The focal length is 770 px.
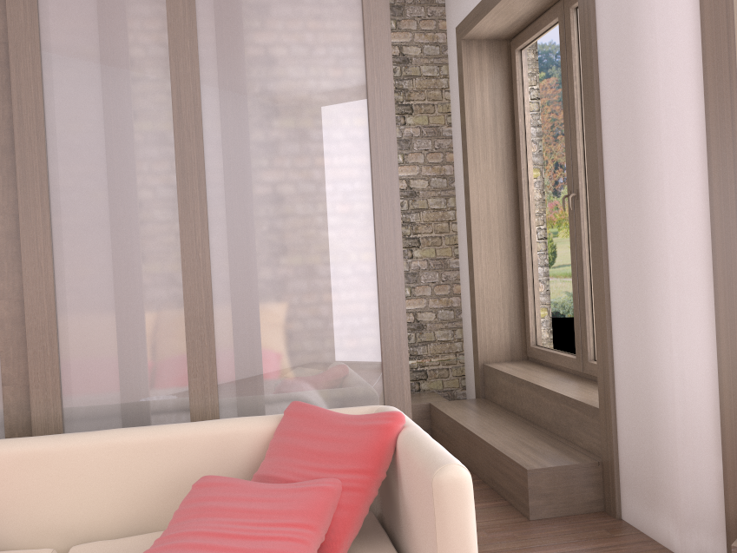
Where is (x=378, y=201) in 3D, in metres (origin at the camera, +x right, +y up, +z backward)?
(0.04, 0.28, -2.84)

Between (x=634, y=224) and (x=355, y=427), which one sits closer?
(x=355, y=427)

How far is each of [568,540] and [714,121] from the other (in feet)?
6.01

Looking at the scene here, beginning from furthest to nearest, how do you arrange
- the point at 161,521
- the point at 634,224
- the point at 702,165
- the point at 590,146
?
the point at 590,146 > the point at 634,224 > the point at 702,165 > the point at 161,521

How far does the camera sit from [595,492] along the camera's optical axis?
3.65m

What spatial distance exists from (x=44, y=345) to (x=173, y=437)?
606 millimetres

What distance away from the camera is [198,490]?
225 centimetres

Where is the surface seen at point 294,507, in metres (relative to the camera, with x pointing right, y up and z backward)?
(-0.20, -0.62, -2.08)

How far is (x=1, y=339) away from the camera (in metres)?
2.70

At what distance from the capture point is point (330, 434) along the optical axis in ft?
7.66

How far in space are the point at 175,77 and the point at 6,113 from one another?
23.6 inches

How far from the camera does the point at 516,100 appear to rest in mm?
5338

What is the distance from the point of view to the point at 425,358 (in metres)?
5.80

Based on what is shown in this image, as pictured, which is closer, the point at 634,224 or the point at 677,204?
the point at 677,204

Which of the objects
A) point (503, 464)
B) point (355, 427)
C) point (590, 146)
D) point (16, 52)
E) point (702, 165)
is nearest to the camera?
point (355, 427)

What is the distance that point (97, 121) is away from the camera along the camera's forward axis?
8.92 ft

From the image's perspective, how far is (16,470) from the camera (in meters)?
2.40

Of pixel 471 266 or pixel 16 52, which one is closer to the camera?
pixel 16 52

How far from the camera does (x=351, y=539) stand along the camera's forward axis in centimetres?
209

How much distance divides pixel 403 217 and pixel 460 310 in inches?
32.7

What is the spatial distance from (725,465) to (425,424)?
2647mm

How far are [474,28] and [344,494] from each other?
12.5ft

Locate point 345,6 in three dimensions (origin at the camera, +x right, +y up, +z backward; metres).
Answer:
(-0.08, 0.99, -2.82)
